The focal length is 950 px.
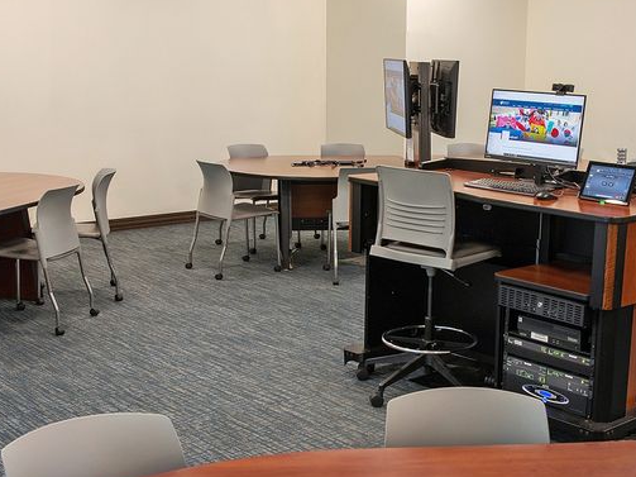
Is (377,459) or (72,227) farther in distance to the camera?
(72,227)

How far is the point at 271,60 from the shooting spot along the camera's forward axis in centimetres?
970

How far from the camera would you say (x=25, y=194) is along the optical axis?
603 cm

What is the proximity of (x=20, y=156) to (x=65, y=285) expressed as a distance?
184 cm

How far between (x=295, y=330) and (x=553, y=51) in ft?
17.4

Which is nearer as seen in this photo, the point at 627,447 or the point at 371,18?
the point at 627,447

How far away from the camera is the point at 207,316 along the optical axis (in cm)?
622

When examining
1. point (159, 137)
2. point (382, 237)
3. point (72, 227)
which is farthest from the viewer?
point (159, 137)

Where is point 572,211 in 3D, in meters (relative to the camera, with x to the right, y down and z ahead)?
(1.11, -0.12, 4.05)

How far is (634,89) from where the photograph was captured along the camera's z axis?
902 centimetres

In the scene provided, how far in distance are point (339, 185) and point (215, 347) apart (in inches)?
86.4

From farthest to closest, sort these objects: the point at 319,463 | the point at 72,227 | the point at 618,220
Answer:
1. the point at 72,227
2. the point at 618,220
3. the point at 319,463

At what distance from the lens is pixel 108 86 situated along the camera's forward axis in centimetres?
878

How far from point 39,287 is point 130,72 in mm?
2951

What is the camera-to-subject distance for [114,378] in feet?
16.7

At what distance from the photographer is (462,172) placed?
538 cm

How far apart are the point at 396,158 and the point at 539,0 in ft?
11.1

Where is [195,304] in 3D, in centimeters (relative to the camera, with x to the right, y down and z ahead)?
(-81, 44, 651)

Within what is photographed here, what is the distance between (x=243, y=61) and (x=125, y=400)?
5.41 meters

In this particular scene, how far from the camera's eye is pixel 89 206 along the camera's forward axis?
8.72 m

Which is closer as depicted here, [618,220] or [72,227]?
[618,220]

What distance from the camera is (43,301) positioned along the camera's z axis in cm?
657

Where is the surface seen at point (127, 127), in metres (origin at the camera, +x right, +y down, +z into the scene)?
(-1.73, -1.02, 8.93)
